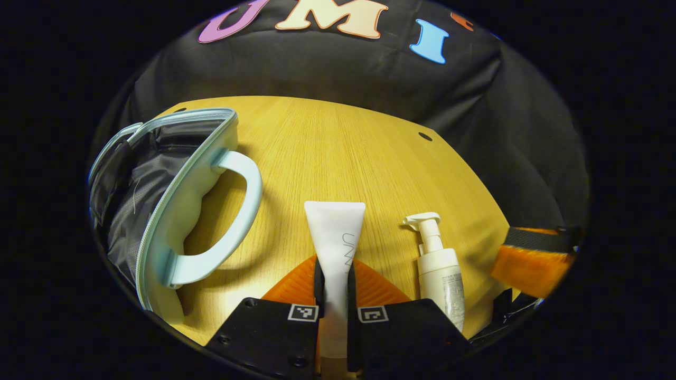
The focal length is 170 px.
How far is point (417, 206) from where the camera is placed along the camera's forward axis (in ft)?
0.77

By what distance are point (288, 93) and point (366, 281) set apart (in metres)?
0.61

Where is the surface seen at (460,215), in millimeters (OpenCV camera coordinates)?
(223, 46, 244)

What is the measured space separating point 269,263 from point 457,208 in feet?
1.03

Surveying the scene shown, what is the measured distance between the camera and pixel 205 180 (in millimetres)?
134

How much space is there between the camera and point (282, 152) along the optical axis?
25.3cm

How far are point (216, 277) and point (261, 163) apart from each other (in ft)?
0.60

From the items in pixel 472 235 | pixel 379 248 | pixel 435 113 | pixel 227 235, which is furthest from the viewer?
pixel 435 113

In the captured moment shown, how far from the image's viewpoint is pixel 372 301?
7.7 cm

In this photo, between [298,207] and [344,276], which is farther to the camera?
[298,207]

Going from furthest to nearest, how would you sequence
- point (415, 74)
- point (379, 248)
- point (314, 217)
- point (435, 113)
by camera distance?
point (435, 113) > point (415, 74) > point (379, 248) > point (314, 217)

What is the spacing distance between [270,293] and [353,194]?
6.68 inches

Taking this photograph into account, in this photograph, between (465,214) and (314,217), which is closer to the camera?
(314,217)

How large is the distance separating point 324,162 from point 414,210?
0.16m

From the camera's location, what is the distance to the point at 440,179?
0.31 meters

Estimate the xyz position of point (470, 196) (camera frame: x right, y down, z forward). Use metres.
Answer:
(0.302, 0.008, 0.298)

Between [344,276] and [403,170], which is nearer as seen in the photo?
[344,276]

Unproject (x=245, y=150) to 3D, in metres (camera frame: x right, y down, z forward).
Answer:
(-0.150, -0.079, 0.239)

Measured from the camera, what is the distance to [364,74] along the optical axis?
428 millimetres

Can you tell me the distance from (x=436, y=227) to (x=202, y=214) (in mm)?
270

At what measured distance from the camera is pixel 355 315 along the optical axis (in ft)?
0.21

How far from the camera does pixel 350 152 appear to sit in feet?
0.97

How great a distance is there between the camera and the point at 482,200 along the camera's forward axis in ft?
1.00
